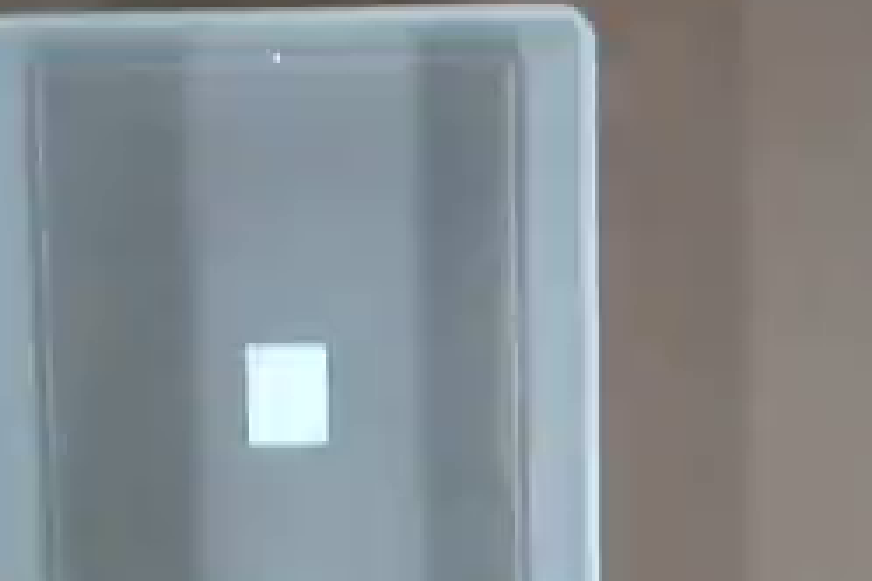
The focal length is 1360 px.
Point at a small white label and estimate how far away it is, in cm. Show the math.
Location: (285, 376)
Opposite edges: (287, 344), (287, 446)
Size in pixels = 446 - 344 = 102 px
Actual size ~ 4.5 cm
Depth = focal length * actual size / size in pixels = 1360 * 4.5 / 102 = 60.0 cm
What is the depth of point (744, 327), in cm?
60.5
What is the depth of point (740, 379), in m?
0.606
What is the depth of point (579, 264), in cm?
50.7
